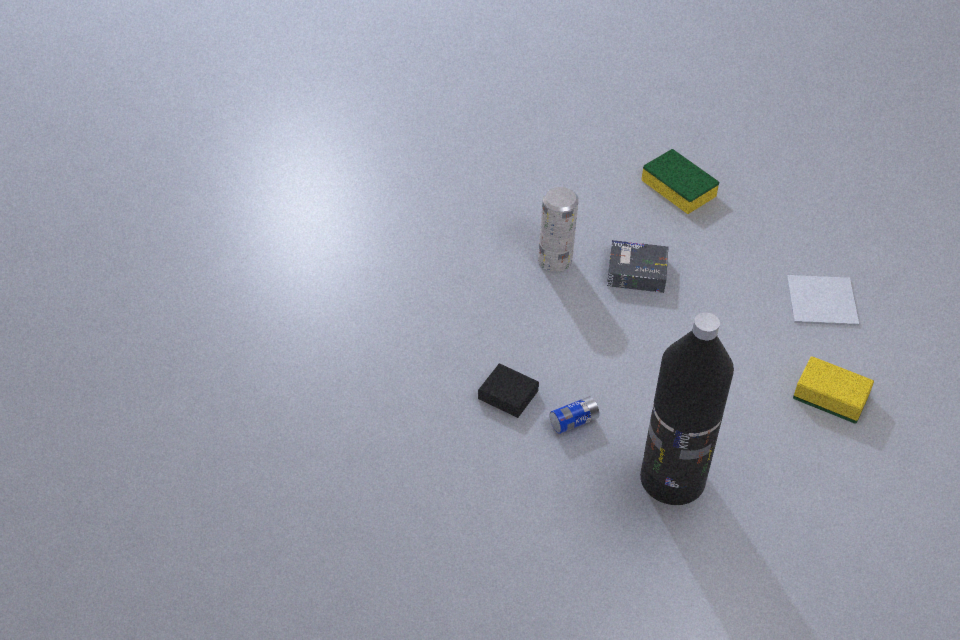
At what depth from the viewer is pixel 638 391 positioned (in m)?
1.926

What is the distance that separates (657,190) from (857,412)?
0.526 meters

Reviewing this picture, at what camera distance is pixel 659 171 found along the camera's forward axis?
2.197 meters

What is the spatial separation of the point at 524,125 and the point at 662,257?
1.308 feet

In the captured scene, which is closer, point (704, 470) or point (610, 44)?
point (704, 470)

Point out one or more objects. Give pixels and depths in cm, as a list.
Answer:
- box (508, 390): 189.3 cm
- can (558, 229): 201.1 cm

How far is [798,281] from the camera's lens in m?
2.076

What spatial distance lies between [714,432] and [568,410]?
234 millimetres

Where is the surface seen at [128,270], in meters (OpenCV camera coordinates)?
(-0.533, -0.075, 2.063)

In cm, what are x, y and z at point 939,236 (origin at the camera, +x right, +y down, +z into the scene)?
(72.9, -13.3, 215.7)

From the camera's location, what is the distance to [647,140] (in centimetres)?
229.9

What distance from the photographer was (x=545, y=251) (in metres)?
2.055

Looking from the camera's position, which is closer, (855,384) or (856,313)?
(855,384)

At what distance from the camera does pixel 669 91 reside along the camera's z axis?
239.1cm

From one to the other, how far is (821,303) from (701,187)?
0.910ft

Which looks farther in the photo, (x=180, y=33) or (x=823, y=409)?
(x=180, y=33)

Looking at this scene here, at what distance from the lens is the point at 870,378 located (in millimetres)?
1953

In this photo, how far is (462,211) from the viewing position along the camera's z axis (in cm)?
216.9
